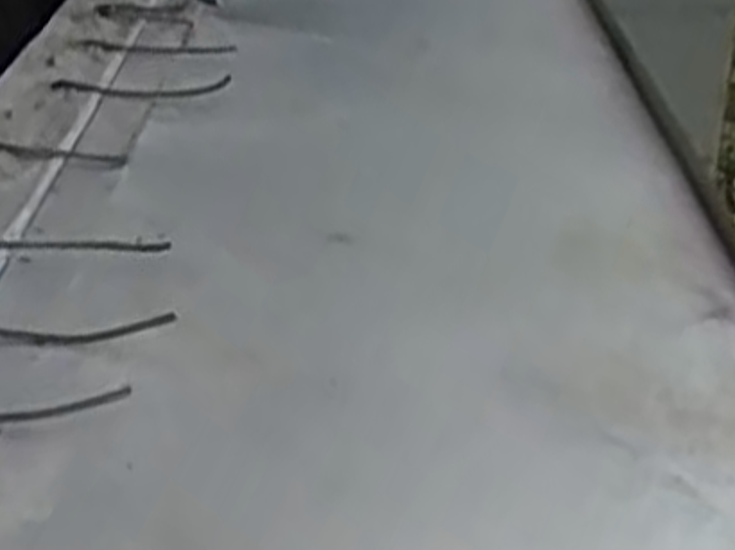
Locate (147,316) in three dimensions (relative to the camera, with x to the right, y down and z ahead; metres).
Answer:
(-0.159, 0.030, 0.965)

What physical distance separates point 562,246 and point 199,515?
1.837ft

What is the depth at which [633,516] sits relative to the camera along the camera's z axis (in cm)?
79.0

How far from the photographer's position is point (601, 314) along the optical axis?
1.055 m

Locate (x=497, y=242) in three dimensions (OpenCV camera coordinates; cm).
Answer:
(12.2, -3.0, 127.0)

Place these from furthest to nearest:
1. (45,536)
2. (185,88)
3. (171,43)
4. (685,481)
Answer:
(171,43) → (185,88) → (685,481) → (45,536)

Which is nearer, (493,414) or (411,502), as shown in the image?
(411,502)

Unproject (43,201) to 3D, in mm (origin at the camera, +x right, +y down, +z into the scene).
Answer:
(-280, -64, 1143)

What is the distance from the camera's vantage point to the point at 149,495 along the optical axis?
774 mm

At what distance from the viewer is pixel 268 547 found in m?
0.730

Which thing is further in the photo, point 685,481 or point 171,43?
point 171,43

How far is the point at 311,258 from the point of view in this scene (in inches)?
41.14

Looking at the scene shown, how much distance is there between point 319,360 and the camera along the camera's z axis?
2.867ft

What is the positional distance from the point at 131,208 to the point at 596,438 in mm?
476

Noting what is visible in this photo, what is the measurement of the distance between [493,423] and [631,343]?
18.4 cm

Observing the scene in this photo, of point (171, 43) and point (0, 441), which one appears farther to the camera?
point (171, 43)

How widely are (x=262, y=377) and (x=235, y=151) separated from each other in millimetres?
420

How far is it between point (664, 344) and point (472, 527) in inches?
11.31

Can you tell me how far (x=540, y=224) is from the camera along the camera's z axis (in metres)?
1.267

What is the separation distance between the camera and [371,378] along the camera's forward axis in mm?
853

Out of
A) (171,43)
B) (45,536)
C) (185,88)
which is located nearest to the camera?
(45,536)

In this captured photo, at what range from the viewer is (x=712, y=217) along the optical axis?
118.4 cm

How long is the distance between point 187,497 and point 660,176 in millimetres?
706
